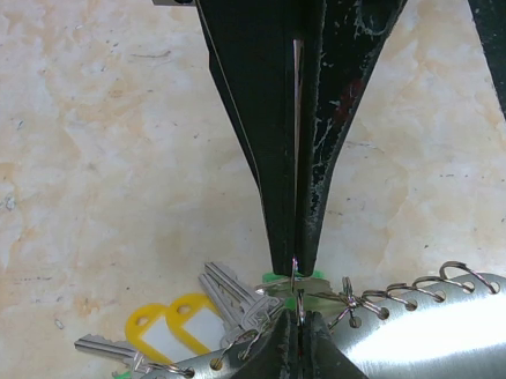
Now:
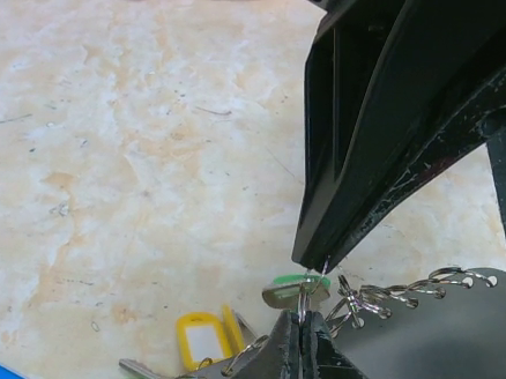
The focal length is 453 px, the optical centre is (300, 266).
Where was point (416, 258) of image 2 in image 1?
[401, 175]
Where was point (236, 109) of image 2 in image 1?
[175, 46]
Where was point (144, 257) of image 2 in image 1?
[99, 237]
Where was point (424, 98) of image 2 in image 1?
moved
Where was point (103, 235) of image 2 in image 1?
[53, 222]
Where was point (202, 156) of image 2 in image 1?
[145, 110]
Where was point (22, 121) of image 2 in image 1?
out of view
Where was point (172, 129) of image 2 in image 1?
[110, 87]
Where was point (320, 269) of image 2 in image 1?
moved
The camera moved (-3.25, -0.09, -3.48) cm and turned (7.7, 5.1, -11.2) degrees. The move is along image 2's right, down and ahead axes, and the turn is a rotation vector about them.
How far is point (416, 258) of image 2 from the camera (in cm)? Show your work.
Match in image 1: (401, 175)
Lens distortion: small
Corrected for the turn = (401, 175) rotated by (-7.7, -5.1, 11.2) degrees = (368, 254)
Parallax in x = 368 - 416 = -48 px
Pixels from centre = 368 - 300 = 68 px
Depth = (focal length · move right - pixels from centre · move ahead) / parallax = (453 · (-3.25) - 68 · (-3.48)) / (-48) = (-1472.25 - (-236.64)) / (-48) = -1235.61 / (-48) = 25.7 cm
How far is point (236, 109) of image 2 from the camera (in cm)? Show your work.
Match in image 1: (175, 46)
Lens distortion: small
Corrected for the turn = (175, 46) rotated by (-7.7, -5.1, 11.2) degrees = (178, 90)
Parallax in x = 178 - 236 = -58 px
Pixels from centre = 178 - 300 = -122 px
Depth = (focal length · move right - pixels from centre · move ahead) / parallax = (453 · (-3.25) - (-122) · (-3.48)) / (-58) = (-1472.25 - 424.56) / (-58) = -1896.81 / (-58) = 32.7 cm
